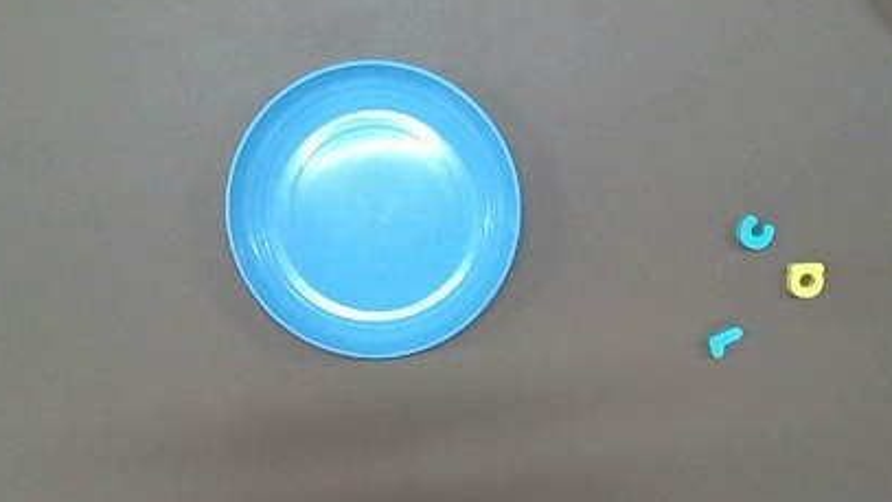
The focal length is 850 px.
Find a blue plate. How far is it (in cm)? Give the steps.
Location: (371, 180)
Opposite edges: (226, 209), (520, 209)
Apparent size = 520 - 226 = 294 px
Real size ~ 19.8 cm
Depth = focal length * real size / apparent size = 850 * 19.8 / 294 = 57.2 cm
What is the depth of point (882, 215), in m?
0.61
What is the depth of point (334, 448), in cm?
62.1
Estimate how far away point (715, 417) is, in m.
0.63
